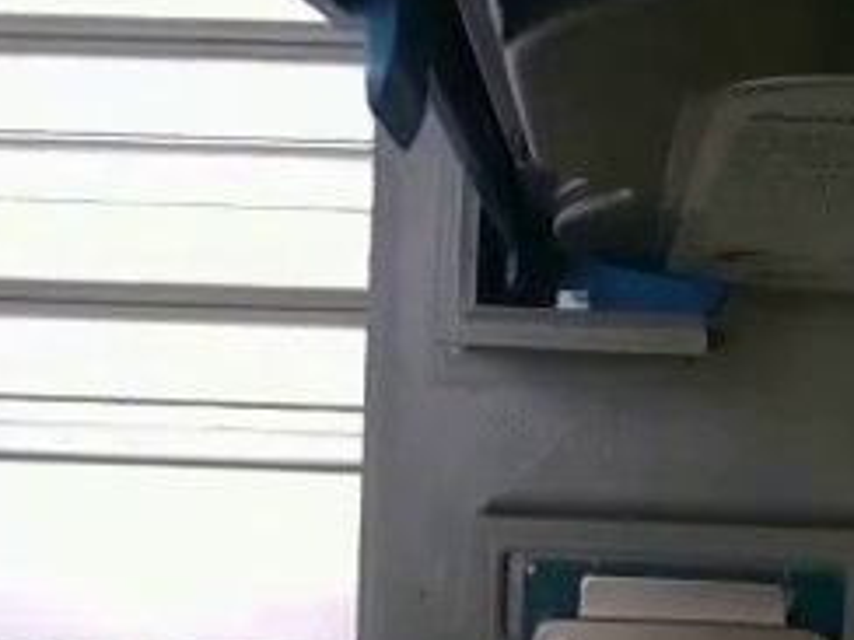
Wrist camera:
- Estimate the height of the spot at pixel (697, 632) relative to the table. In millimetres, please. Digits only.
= 15
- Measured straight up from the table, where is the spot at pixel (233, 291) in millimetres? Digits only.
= 0
